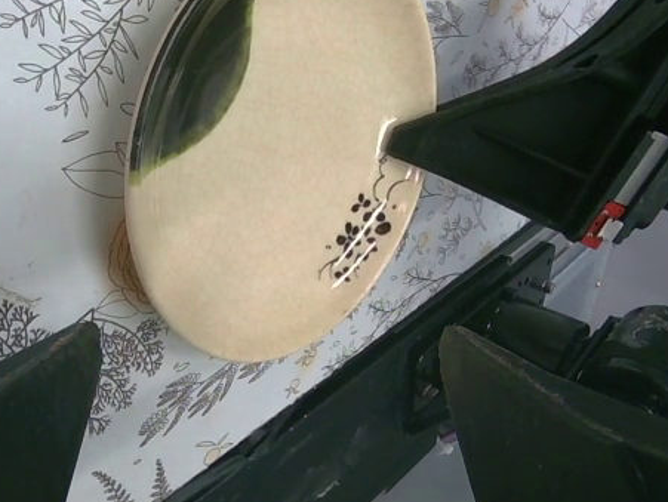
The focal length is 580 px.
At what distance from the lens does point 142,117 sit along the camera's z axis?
15.3 centimetres

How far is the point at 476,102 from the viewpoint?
0.804ft

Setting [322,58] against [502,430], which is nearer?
[502,430]

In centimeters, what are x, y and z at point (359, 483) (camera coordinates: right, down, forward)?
(1.6, 14.7, 36.6)

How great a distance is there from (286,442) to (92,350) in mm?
171

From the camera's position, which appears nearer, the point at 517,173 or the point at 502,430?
the point at 502,430

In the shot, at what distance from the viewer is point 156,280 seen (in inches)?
6.85

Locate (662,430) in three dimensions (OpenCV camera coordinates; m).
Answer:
(0.047, 0.026, 0.086)

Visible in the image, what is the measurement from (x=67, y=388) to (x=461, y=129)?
7.43 inches

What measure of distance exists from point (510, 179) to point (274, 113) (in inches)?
4.35

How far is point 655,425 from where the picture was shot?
0.088 m

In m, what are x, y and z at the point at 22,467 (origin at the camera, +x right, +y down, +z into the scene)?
(-0.057, 0.039, 0.099)

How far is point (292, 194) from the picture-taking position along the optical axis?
0.224 meters

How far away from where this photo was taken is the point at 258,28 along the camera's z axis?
0.598 feet

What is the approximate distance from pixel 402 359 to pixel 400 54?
189 millimetres

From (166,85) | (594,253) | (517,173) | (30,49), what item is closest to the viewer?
(30,49)

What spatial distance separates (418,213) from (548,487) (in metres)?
0.226

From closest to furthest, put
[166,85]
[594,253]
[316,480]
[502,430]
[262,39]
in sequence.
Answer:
[502,430] → [166,85] → [262,39] → [316,480] → [594,253]

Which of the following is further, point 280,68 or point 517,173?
point 517,173

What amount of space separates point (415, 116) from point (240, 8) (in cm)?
10.5

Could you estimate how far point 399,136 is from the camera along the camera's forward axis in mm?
252

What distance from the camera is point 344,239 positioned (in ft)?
0.826

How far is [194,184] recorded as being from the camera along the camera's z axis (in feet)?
0.611
